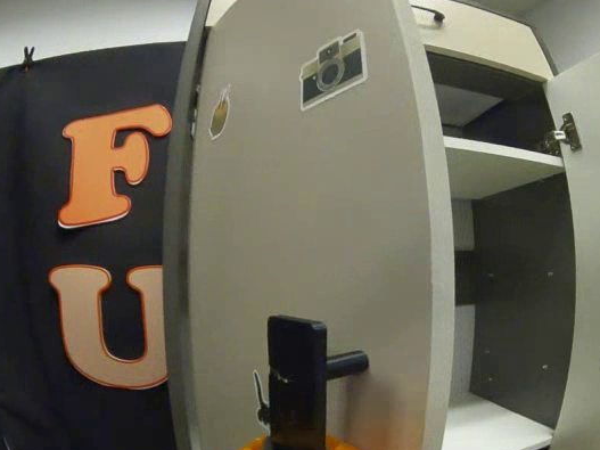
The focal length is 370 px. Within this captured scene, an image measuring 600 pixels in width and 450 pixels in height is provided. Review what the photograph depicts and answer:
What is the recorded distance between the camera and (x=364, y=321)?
0.359ft

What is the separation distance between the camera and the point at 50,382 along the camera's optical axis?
322 millimetres

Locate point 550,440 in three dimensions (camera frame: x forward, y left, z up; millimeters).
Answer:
(174, -188, -172)

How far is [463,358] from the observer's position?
0.311 m

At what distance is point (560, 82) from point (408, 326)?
0.251m

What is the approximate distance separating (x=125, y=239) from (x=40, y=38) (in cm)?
43.4

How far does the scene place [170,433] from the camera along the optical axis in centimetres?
33.6

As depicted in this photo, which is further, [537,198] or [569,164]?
[537,198]

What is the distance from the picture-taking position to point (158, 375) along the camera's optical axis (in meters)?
0.343

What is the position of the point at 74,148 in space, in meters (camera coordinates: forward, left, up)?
(0.364, 0.264, 0.110)

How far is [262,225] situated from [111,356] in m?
0.312

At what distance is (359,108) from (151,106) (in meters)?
0.356

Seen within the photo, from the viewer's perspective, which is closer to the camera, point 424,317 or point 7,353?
point 424,317

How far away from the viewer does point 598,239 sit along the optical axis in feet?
0.593

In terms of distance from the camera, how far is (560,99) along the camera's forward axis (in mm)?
205

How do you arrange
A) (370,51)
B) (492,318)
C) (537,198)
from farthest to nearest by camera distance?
(492,318)
(537,198)
(370,51)

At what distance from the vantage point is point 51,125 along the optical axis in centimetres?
36.6

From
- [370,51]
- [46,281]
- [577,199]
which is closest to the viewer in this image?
[370,51]

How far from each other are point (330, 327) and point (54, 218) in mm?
374

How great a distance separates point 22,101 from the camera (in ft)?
1.202

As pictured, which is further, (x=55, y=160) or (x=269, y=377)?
(x=55, y=160)

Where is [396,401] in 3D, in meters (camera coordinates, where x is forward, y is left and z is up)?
(0.096, -0.030, -0.060)

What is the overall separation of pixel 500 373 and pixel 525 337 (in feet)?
0.166
